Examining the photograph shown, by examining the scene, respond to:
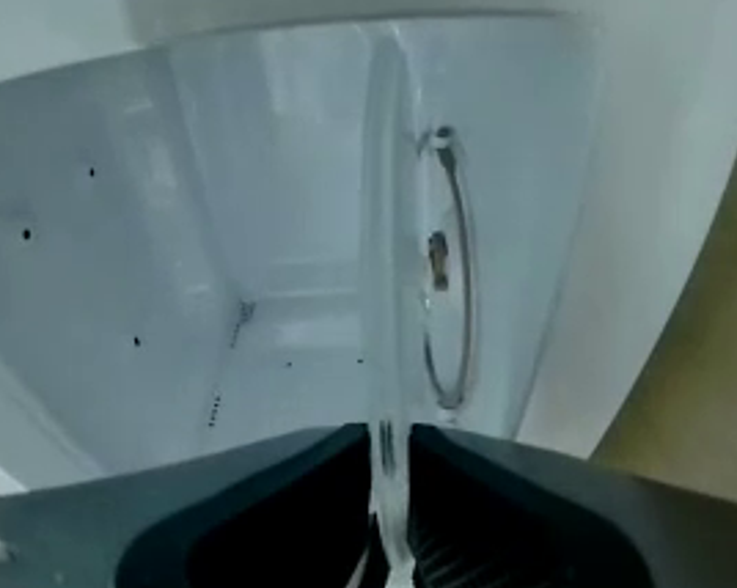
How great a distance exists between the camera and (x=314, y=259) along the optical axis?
405mm

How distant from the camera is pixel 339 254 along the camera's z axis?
403mm

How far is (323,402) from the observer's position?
369mm

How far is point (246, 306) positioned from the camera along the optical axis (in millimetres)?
422

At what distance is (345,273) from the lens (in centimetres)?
41.6
